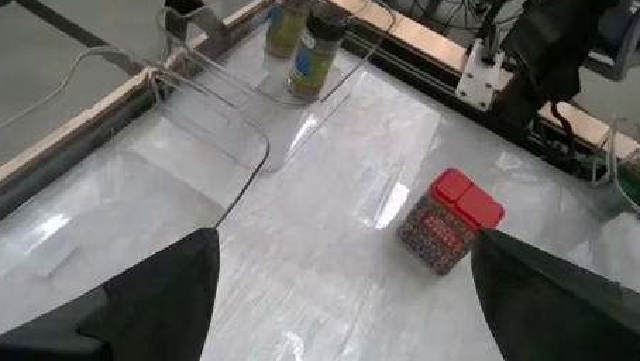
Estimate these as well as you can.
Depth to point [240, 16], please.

60.2 centimetres

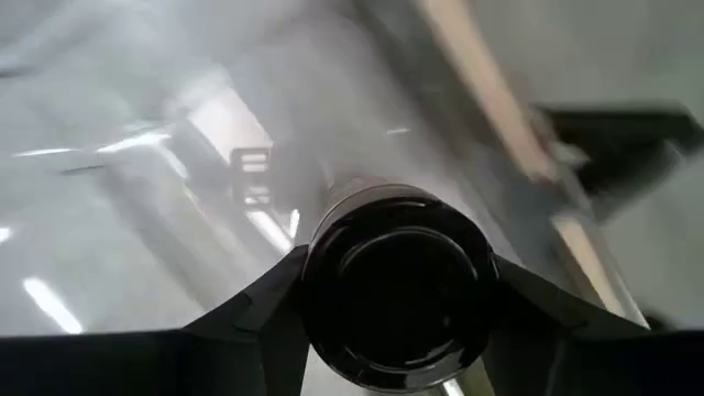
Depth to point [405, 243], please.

8.0 centimetres

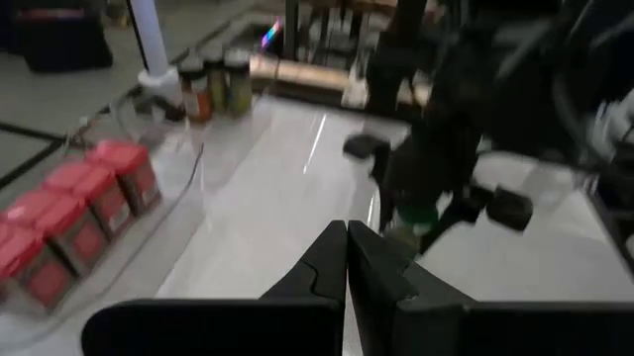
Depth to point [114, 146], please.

39.2 centimetres

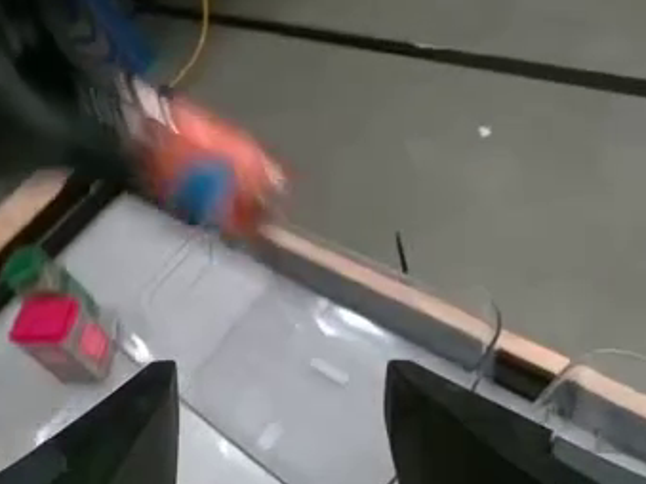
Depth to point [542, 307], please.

151.0 centimetres

